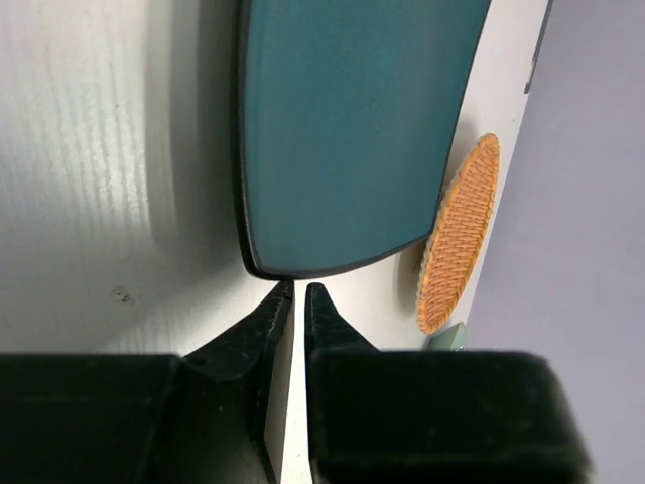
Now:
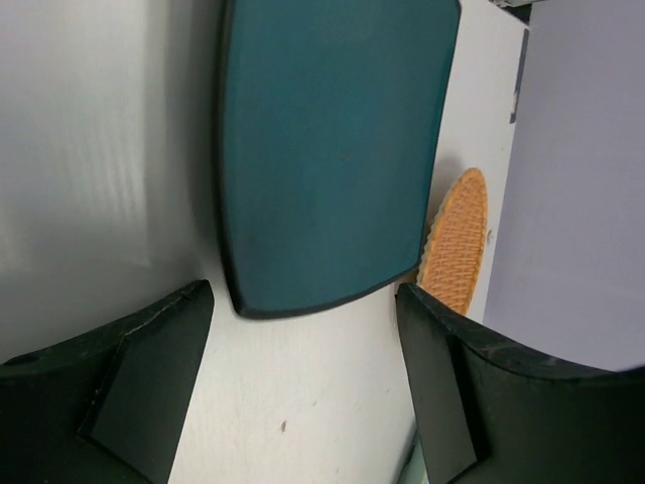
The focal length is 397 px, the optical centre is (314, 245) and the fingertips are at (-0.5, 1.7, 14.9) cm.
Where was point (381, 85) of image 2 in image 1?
[415, 22]
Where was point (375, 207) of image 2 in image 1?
[395, 161]
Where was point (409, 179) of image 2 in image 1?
[430, 136]
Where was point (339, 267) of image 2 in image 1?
[354, 224]
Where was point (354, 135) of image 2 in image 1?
[383, 75]
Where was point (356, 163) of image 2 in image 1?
[382, 108]
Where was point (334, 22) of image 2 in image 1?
out of view
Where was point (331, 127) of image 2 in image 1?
[360, 61]
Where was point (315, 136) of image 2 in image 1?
[344, 69]
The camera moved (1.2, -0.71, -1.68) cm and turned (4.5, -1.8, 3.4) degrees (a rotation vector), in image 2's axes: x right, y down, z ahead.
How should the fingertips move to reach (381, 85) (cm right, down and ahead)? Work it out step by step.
Match in image 1: (415, 22)
Lens distortion: small
Without the rotation = (415, 22) rotated by (-4.5, 1.8, -3.4) degrees = (412, 54)
Parallax in x = 412 − 381 = 31 px
Pixels from centre = 412 − 314 = 98 px
Depth = (focal length × move right − pixels from centre × move ahead) ÷ parallax = (397 × 1.2 − 98 × (-1.68)) ÷ 31 = (476.4 − (-164.64)) ÷ 31 = 641.04 ÷ 31 = 20.7 cm
Right of the camera = (x − centre x) × depth ÷ focal length = (381 − 314) × 20.7 ÷ 397 = 3.5 cm
Down from the camera = (y − centre y) × depth ÷ focal length = (85 − 245) × 20.7 ÷ 397 = -8.3 cm
Offset = (right, down, depth) − fingertips = (3.5, -8.3, 20.7) − (-0.5, 1.7, 14.9) = (4.0, -10.0, 5.8) cm
If I closed now, would that point be between the fingertips? no
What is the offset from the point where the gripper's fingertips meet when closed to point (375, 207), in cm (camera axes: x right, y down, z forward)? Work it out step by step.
Match in image 1: (395, 161)
Lens distortion: small
Without the rotation = (395, 161) rotated by (-4.5, 1.8, -3.4) degrees = (403, 188)
Parallax in x = 403 − 375 = 28 px
Pixels from centre = 403 − 314 = 89 px
Depth = (focal length × move right − pixels from centre × move ahead) ÷ parallax = (397 × 1.2 − 89 × (-1.68)) ÷ 28 = (476.4 − (-149.52)) ÷ 28 = 625.92 ÷ 28 = 22.4 cm
Right of the camera = (x − centre x) × depth ÷ focal length = (375 − 314) × 22.4 ÷ 397 = 3.4 cm
Down from the camera = (y − centre y) × depth ÷ focal length = (207 − 245) × 22.4 ÷ 397 = -2.1 cm
Offset = (right, down, depth) − fingertips = (3.4, -2.1, 22.4) − (-0.5, 1.7, 14.9) = (3.9, -3.8, 7.5) cm
If I closed now, would that point be between the fingertips? no
